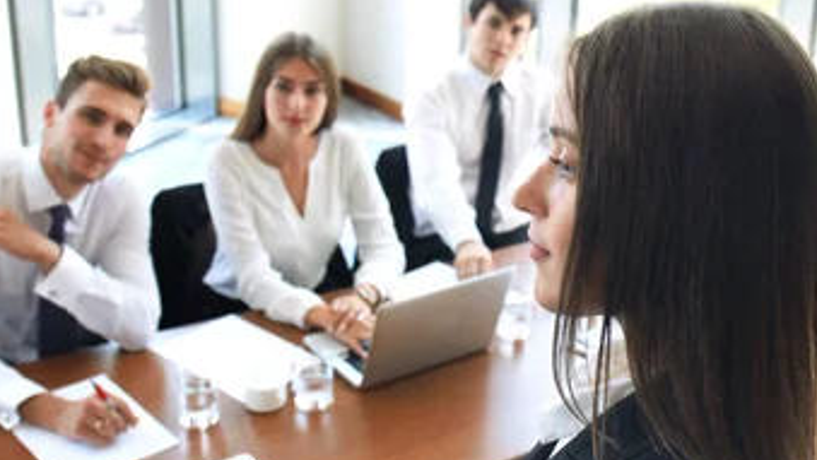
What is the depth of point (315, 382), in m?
2.113
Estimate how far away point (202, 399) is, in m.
2.014
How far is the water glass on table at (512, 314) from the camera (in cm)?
247.1
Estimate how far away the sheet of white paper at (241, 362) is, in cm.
230.9
